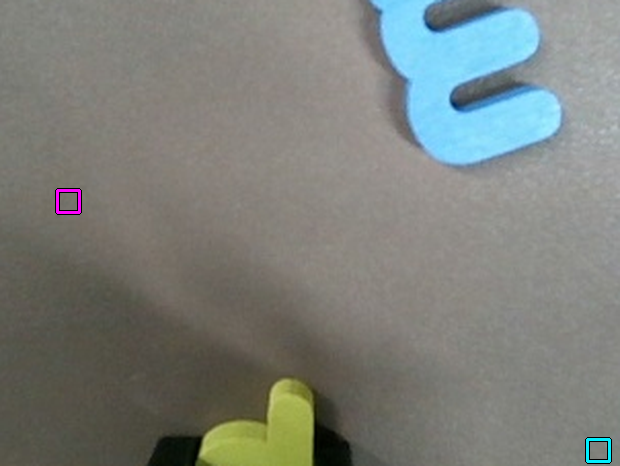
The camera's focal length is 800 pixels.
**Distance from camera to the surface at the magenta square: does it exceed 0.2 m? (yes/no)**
No

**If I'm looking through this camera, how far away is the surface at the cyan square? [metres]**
0.156

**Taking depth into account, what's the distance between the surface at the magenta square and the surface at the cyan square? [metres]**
0.111

